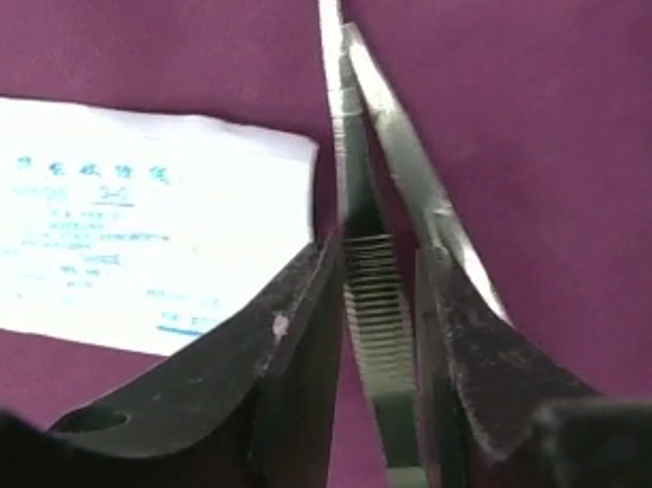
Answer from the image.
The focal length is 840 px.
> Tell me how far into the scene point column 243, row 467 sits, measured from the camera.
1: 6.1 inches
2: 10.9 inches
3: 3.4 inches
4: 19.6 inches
3: 3.4 inches
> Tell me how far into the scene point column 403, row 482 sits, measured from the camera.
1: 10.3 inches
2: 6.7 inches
2: 6.7 inches
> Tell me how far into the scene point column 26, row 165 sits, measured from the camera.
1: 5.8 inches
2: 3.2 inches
1: 5.8 inches
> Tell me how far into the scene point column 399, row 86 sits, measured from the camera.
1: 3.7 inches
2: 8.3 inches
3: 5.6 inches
3: 5.6 inches
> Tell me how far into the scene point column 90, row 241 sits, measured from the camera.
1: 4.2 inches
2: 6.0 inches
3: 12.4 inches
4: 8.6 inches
2: 6.0 inches
